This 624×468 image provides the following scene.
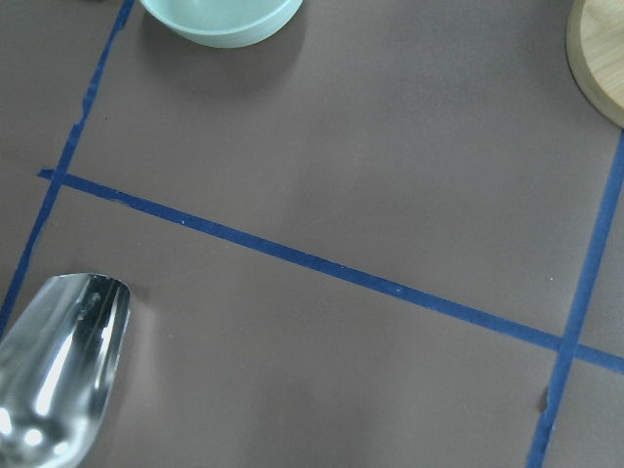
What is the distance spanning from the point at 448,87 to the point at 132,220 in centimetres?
26.3

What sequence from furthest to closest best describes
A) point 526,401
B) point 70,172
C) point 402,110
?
1. point 70,172
2. point 402,110
3. point 526,401

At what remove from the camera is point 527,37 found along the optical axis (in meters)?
0.335

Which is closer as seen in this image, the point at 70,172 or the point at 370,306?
the point at 370,306

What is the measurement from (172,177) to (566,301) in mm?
302

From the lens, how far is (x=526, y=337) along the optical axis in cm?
31.0

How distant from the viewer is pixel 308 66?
0.352 metres

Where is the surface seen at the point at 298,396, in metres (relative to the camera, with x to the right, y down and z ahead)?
(-0.010, 0.117, 0.323)

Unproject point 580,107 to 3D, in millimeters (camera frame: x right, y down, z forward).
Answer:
(193, -90, 324)

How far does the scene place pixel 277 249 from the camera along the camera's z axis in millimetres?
338

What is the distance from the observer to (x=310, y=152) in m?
0.344

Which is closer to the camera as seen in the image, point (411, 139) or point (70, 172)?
point (411, 139)

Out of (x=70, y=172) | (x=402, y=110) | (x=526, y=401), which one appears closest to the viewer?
(x=526, y=401)

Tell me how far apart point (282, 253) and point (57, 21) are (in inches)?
11.03

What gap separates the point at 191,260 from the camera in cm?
34.4

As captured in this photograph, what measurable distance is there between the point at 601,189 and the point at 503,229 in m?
0.073

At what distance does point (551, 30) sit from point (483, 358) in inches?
9.64

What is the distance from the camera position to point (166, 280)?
1.131 feet

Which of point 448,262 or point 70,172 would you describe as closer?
point 448,262

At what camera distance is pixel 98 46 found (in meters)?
0.376

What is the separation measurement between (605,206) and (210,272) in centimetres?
28.8

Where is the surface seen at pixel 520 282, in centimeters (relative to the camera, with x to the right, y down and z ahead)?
(14.4, 3.5, 31.5)

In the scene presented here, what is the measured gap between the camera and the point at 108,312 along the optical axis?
33.4 cm
